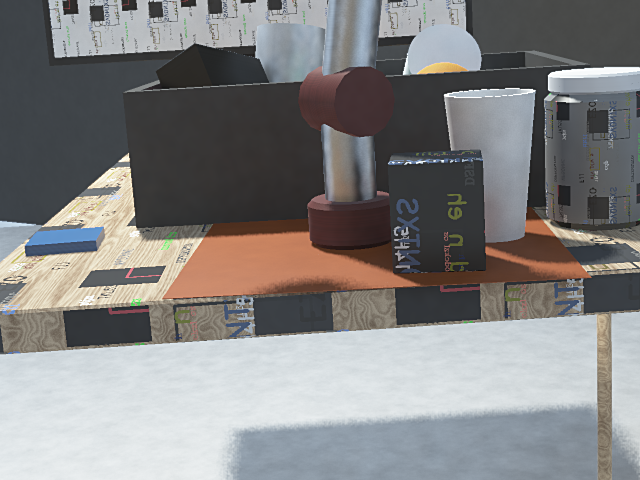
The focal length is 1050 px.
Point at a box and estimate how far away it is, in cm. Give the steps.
Location: (437, 211)
Edges: (434, 151), (440, 271)
Span in the image = √((440 - 434)² + (271 - 151)²) = 120 px
True span ≈ 8.3 cm
Depth = focal length · true span / span in the image = 1050 · 8.3 / 120 = 72.6 cm
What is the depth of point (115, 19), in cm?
145.0
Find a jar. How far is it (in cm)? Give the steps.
Location: (593, 148)
Edges: (592, 68), (592, 229)
Span in the image = 229 - 68 = 161 px
True span ≈ 12.3 cm
Depth = focal length · true span / span in the image = 1050 · 12.3 / 161 = 80.2 cm
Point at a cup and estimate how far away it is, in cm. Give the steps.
Location: (499, 149)
Edges: (489, 89), (489, 241)
Span in the image = 241 - 89 = 152 px
True span ≈ 12.2 cm
Depth = focal length · true span / span in the image = 1050 · 12.2 / 152 = 84.3 cm
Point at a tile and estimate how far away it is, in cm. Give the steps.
Location: (65, 241)
Edges: (26, 244), (103, 238)
Span in the image = √((103 - 26)² + (244 - 238)²) = 77 px
True span ≈ 6.2 cm
Depth = focal length · true span / span in the image = 1050 · 6.2 / 77 = 84.5 cm
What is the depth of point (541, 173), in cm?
91.0
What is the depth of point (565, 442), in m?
2.414
